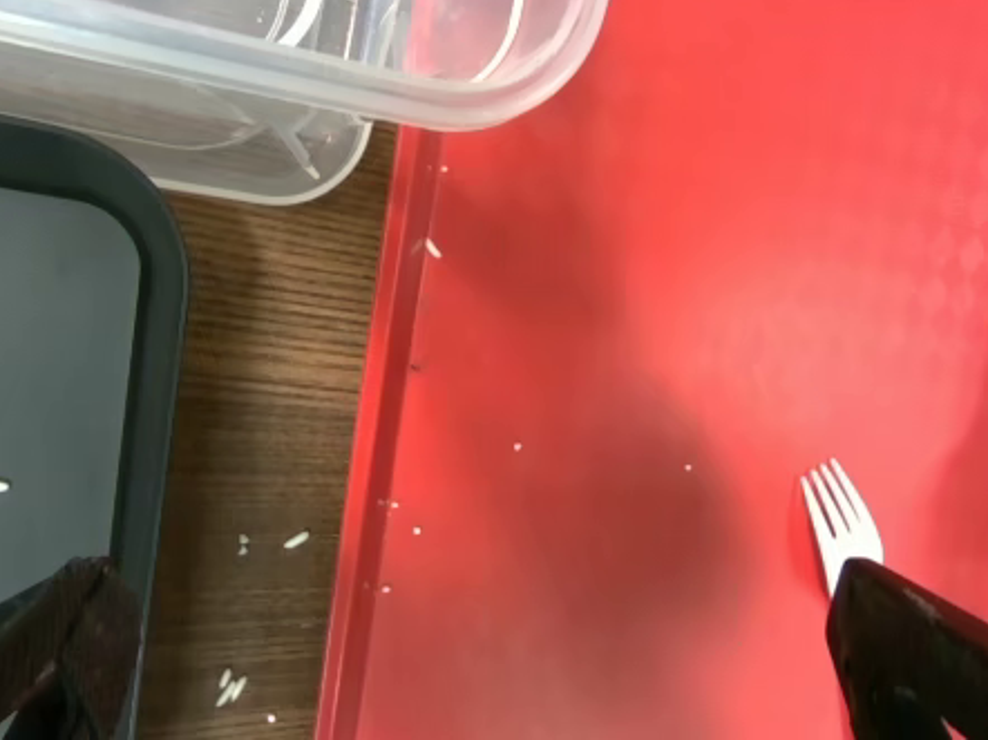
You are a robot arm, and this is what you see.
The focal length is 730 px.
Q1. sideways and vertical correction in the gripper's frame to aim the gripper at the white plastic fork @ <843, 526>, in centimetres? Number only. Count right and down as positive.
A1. +12.8, +9.9

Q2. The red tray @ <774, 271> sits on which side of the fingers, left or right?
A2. right

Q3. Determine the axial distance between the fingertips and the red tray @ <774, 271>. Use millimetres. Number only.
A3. 150

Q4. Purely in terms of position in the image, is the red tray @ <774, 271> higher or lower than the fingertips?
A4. higher

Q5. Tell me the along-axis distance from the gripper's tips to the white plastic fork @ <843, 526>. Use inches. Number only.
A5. 5.1

